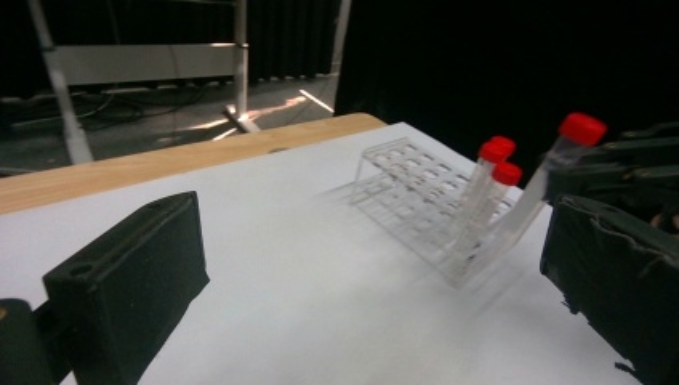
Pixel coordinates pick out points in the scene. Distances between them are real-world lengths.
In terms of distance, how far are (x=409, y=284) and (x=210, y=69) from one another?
164.8 cm

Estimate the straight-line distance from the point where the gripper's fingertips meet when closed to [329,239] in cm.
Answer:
25.2

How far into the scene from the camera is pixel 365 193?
43.4cm

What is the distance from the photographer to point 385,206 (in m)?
0.418

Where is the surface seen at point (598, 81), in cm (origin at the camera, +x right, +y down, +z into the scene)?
(60.7, -26.3, 80.9)

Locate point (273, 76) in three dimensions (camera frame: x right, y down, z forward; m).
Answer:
(-0.456, -0.802, 2.381)

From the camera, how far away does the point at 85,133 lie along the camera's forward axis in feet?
4.992

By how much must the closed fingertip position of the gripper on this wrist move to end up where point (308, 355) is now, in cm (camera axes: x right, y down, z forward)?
(-3.3, 11.2, 14.3)

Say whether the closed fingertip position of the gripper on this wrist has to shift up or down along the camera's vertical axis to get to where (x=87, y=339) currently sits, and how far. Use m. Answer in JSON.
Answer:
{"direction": "down", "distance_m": 0.017}

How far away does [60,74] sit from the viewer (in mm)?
1290

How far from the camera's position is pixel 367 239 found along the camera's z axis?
1.216ft

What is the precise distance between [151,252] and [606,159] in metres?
0.269

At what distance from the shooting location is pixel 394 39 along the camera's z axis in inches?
54.61

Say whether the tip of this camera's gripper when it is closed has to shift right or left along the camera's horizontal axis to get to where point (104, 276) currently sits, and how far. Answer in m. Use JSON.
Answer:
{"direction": "left", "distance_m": 0.048}

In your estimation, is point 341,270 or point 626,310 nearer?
point 626,310

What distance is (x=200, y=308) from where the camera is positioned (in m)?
0.273

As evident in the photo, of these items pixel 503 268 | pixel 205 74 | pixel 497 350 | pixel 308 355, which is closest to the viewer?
pixel 308 355

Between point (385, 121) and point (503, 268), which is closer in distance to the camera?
point (503, 268)

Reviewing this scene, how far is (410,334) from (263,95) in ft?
6.893

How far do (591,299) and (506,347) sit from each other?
0.255 meters

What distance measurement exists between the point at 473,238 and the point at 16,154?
1733mm

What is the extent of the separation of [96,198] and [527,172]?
104.0cm

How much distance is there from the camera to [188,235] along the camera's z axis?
0.081 metres

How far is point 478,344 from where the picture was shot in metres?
0.288

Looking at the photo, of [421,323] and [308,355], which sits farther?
[421,323]

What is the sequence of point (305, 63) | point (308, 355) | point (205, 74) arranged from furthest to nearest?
point (305, 63) → point (205, 74) → point (308, 355)

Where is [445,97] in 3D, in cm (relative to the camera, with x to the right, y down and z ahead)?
(37.7, -34.1, 123.0)
